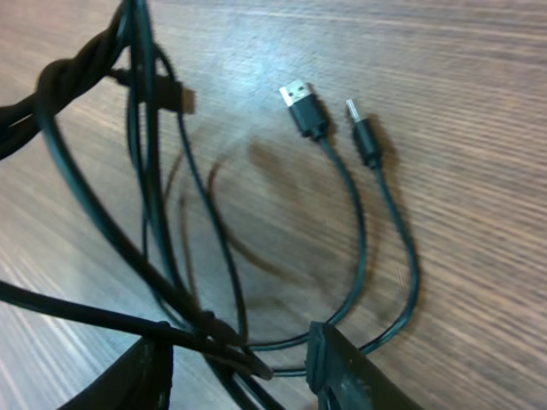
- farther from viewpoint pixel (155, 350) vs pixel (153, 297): Pixel (153, 297)
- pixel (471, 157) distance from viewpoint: 0.153 m
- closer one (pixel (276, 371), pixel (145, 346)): Pixel (145, 346)
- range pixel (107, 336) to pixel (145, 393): 0.192 m
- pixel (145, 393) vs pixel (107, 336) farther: Pixel (107, 336)
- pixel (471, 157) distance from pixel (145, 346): 0.140 m
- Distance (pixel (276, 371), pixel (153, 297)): 0.089 m
